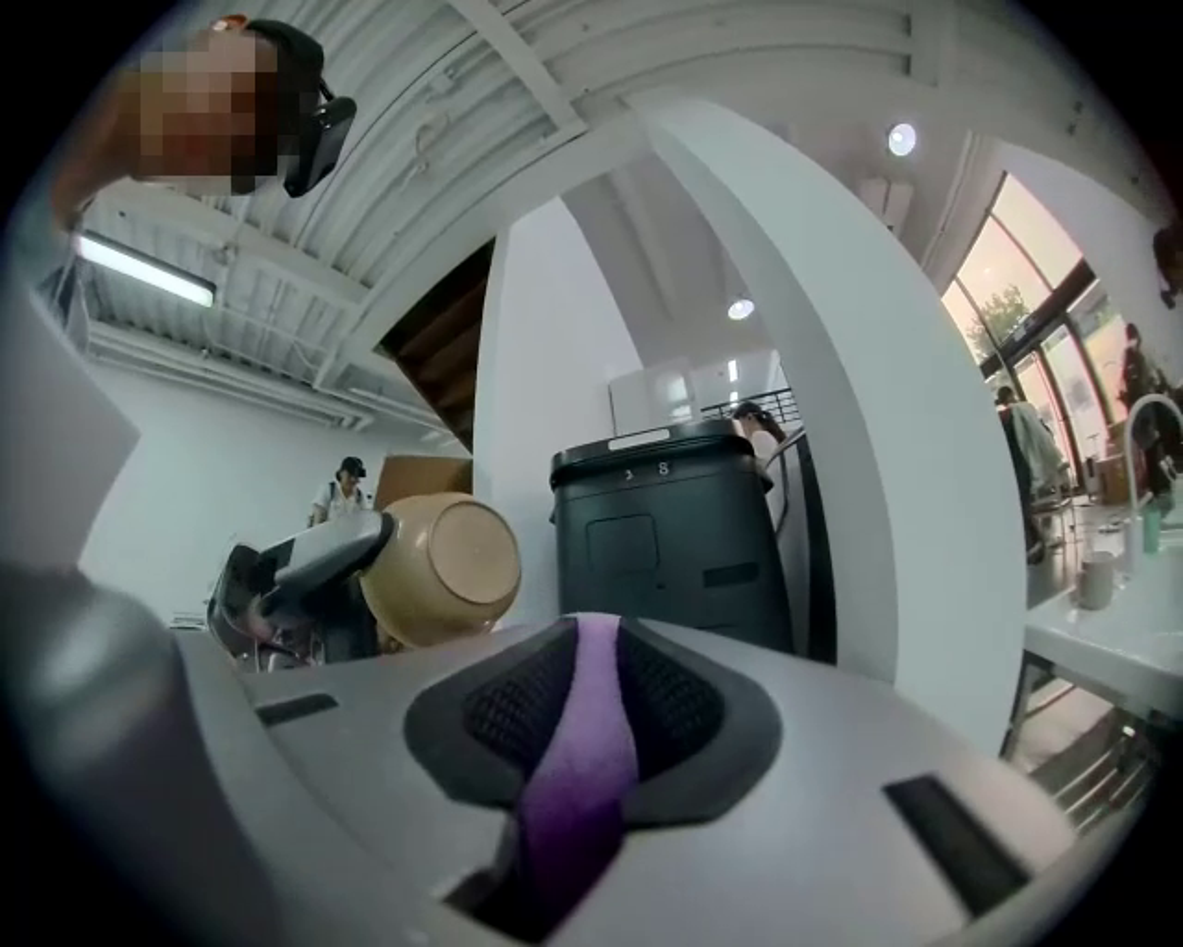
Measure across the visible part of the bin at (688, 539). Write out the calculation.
True size ≈ 51.0 cm
Opposite edges: (557, 556), (776, 532)
Apparent size = √((776 − 557)² + (556 − 532)²) = 220 px
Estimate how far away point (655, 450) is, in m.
0.58
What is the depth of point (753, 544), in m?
0.53
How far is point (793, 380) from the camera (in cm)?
43.6
